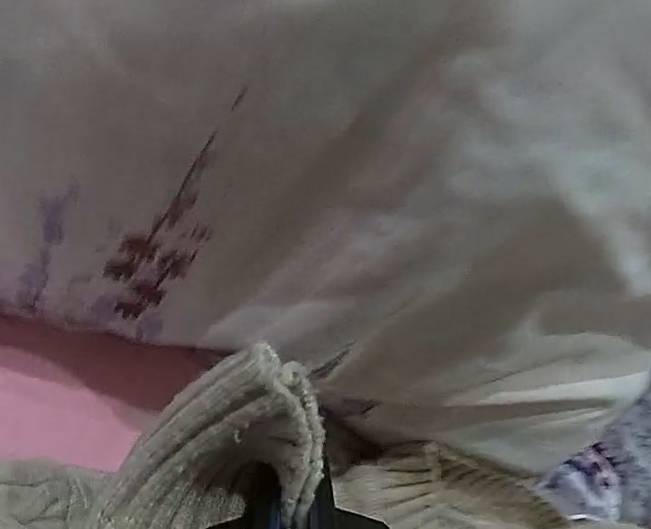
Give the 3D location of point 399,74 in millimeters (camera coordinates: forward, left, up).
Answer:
(95, -13, 34)

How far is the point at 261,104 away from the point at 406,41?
0.092ft

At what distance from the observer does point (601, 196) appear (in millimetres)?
114

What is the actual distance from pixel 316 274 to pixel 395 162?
0.104ft

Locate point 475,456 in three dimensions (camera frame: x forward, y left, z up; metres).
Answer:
(0.183, -0.054, -0.066)

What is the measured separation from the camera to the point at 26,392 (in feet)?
0.46

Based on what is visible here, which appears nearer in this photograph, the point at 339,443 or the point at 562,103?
the point at 562,103

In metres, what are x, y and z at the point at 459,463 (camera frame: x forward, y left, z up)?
(0.183, -0.048, -0.069)

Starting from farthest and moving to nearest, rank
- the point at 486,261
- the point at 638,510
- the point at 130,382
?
the point at 638,510 → the point at 130,382 → the point at 486,261

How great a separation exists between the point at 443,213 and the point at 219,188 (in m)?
0.04

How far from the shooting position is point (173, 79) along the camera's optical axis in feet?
0.30

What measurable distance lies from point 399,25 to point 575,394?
136 millimetres

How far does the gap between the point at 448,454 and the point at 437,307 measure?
0.251ft

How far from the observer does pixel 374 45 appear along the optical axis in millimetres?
91

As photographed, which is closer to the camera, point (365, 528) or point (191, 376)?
point (365, 528)

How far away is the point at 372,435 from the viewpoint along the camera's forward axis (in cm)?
18.1

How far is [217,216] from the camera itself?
0.376ft

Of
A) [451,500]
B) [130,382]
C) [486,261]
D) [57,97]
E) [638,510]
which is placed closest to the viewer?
[57,97]

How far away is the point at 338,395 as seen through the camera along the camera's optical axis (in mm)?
169

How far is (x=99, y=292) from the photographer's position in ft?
0.43

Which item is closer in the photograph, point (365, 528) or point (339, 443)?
point (365, 528)

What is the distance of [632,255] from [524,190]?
0.04 meters

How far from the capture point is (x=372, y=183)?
0.354 ft
